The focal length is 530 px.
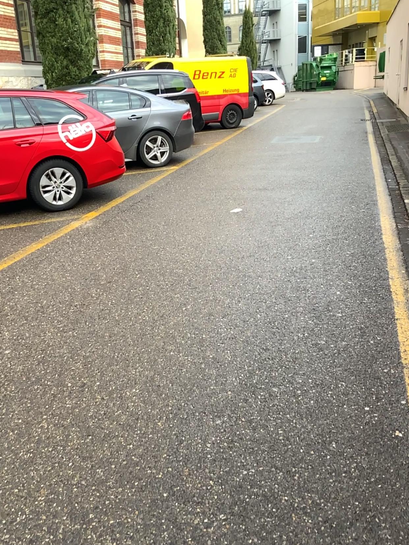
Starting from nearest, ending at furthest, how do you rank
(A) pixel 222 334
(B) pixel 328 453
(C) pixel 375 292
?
(B) pixel 328 453 → (A) pixel 222 334 → (C) pixel 375 292

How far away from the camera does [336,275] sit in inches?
161

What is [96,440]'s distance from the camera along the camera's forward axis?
7.65ft

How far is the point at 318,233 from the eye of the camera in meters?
5.02

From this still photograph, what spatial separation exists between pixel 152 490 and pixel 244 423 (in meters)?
0.56

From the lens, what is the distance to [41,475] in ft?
7.01

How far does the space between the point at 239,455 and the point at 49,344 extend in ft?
4.97

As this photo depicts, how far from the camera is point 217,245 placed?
192 inches

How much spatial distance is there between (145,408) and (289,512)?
2.92 feet

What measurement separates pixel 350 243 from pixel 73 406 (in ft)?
9.96

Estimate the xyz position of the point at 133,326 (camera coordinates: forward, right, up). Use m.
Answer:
(3.40, -0.46, -0.35)

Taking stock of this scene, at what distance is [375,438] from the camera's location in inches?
90.6

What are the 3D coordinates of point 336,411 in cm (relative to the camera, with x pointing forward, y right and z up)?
(250, 62, -66)

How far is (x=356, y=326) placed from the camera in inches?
129

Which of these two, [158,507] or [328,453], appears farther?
[328,453]

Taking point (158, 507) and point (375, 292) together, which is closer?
point (158, 507)

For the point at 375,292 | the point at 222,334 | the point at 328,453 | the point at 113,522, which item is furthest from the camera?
the point at 375,292

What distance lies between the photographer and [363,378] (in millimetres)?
2741

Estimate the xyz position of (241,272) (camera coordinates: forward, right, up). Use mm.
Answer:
(4245, 302, -2)

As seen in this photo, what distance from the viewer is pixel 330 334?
321 cm

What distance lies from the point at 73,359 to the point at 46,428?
2.12 feet

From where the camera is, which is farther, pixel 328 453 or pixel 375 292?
pixel 375 292

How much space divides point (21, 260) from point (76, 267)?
593 mm
